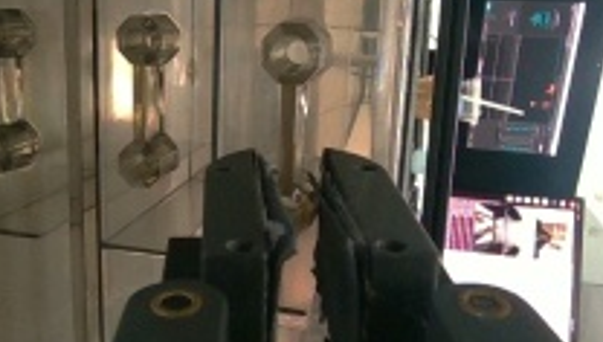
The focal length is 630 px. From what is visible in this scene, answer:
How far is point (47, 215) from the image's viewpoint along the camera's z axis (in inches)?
5.66

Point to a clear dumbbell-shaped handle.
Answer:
(146, 97)

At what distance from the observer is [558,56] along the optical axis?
5.977ft

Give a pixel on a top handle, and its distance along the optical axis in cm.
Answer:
(291, 117), 11.4 cm

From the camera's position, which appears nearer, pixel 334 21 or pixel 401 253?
pixel 401 253

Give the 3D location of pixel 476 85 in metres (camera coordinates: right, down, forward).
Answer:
(0.501, -0.248, 1.884)

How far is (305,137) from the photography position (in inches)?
4.61

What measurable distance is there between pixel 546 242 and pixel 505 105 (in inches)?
18.95

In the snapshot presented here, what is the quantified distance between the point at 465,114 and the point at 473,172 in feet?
0.625

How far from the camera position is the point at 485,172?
6.533 ft

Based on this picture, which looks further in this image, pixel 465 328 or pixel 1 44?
pixel 1 44

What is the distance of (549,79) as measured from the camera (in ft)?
6.069

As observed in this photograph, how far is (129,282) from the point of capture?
14.5cm

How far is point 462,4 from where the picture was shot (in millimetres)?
1046

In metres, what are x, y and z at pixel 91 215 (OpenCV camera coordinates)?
(-0.049, 0.010, 0.142)

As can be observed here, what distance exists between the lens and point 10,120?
0.447ft

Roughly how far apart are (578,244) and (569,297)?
18.2cm

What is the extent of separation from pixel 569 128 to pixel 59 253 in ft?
6.360

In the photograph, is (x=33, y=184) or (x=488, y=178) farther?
(x=488, y=178)
